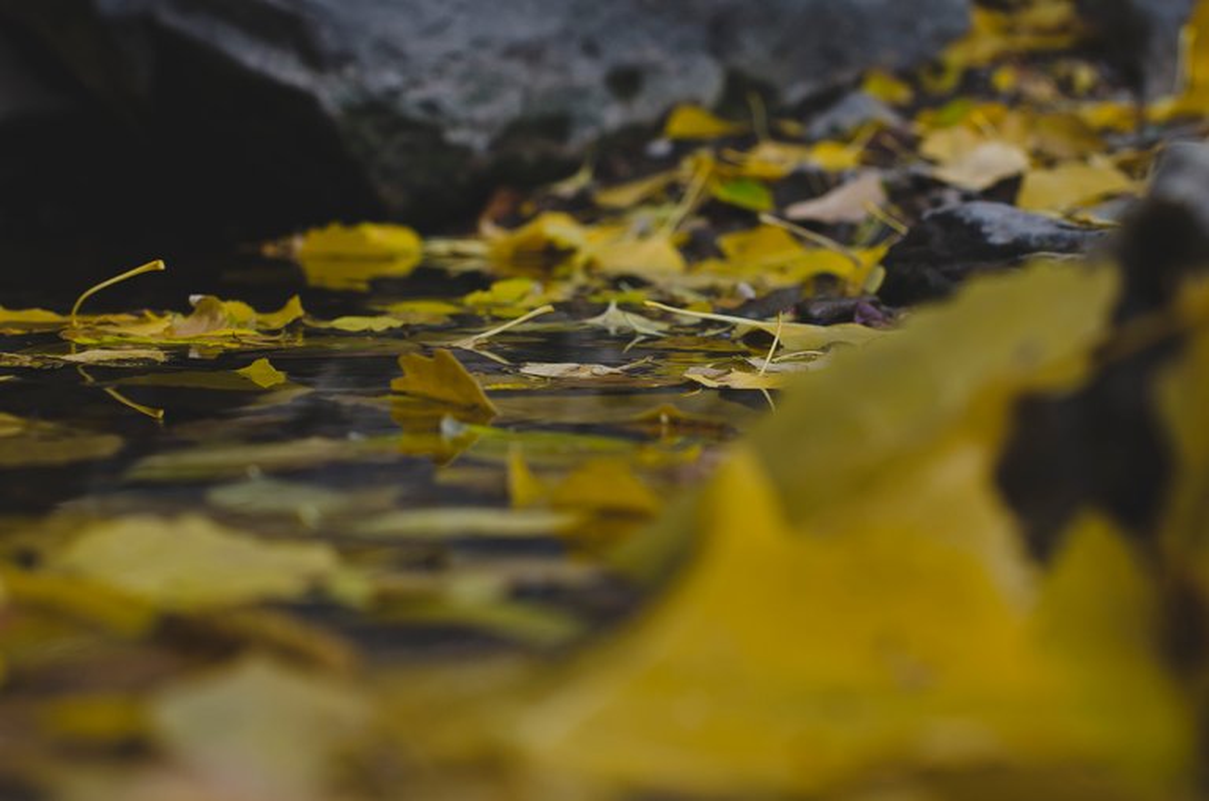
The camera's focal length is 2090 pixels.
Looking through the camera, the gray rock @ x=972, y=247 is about 1050mm away.
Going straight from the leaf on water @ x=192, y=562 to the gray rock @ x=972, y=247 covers 591mm.
